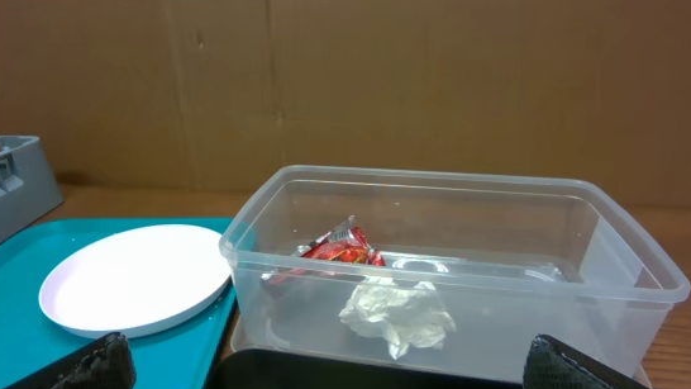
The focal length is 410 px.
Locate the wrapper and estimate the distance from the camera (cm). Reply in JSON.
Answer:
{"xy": [337, 243], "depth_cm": 41.4}

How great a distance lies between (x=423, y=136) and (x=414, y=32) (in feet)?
0.454

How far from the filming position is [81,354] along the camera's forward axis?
0.076 meters

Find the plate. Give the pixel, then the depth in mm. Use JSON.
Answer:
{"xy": [134, 279], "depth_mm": 419}

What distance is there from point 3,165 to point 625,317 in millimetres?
681

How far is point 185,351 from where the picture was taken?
0.331 m

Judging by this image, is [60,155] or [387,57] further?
[60,155]

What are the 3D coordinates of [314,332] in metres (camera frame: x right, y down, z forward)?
(-0.024, 0.107, 0.316)

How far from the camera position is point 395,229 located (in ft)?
1.515

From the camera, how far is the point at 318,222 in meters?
0.463

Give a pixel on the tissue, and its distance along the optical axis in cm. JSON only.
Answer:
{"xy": [400, 314], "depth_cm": 29.6}

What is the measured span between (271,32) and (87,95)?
0.312 meters

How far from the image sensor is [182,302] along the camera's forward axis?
1.249 ft

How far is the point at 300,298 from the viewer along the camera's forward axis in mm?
303

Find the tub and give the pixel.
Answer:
[457, 270]

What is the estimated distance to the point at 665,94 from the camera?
1.746ft

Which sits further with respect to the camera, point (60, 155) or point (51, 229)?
point (60, 155)

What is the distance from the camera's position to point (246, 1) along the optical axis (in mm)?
537

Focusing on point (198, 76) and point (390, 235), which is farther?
point (198, 76)

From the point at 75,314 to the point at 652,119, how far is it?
0.699 metres

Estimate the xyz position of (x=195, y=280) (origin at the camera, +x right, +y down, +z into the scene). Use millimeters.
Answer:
(-155, 89, 414)
